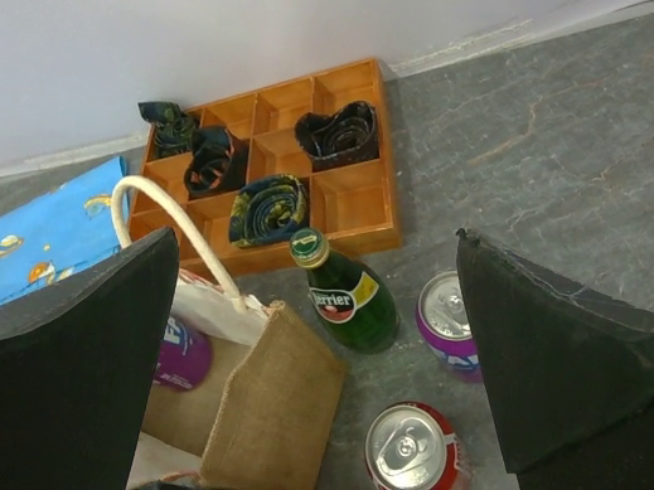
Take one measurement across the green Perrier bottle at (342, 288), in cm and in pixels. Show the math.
Real size ~ 5.6 cm
Edges: (317, 314), (365, 266)
Apparent size = sqrt((365 - 317)**2 + (314 - 266)**2) = 68 px
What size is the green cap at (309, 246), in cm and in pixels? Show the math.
Real size ~ 2.8 cm
Edges: (309, 228), (309, 267)
Apparent size = 267 - 228 = 39 px
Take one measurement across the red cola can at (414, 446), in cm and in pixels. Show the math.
Real size ~ 6.4 cm
Edges: (366, 446), (461, 446)
Apparent size = 461 - 366 = 95 px
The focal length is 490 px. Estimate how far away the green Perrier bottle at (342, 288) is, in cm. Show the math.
Depth = focal length * real size / apparent size = 490 * 5.6 / 68 = 40.4 cm
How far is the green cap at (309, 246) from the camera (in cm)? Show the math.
Depth = focal length * real size / apparent size = 490 * 2.8 / 39 = 35.2 cm
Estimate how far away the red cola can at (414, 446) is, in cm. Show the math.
Depth = focal length * real size / apparent size = 490 * 6.4 / 95 = 33.0 cm
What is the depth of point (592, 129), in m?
0.53
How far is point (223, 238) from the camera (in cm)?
61.7
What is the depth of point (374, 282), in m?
0.41
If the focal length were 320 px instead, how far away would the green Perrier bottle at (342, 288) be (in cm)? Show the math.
Depth = focal length * real size / apparent size = 320 * 5.6 / 68 = 26.4 cm
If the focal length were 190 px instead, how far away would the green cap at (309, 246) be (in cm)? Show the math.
Depth = focal length * real size / apparent size = 190 * 2.8 / 39 = 13.6 cm
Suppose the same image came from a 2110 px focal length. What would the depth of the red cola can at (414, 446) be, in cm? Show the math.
Depth = focal length * real size / apparent size = 2110 * 6.4 / 95 = 142.1 cm
